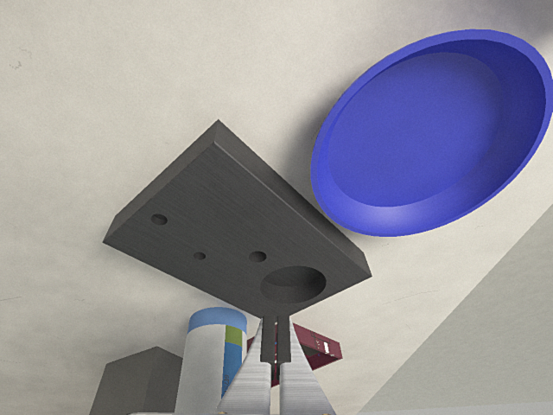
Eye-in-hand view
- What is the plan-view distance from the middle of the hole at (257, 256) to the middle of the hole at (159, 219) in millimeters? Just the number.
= 58
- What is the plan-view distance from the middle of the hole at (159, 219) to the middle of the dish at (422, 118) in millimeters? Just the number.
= 130
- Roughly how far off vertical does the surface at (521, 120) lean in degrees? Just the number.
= 32
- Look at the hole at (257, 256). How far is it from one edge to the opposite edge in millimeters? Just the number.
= 11
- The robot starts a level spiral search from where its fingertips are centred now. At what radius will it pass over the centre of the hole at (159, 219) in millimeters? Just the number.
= 72
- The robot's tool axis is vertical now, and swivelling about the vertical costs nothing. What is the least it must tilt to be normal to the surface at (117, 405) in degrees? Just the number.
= 90
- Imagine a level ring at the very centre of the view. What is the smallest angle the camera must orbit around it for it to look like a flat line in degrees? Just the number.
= 48
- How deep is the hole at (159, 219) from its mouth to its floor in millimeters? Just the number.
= 4
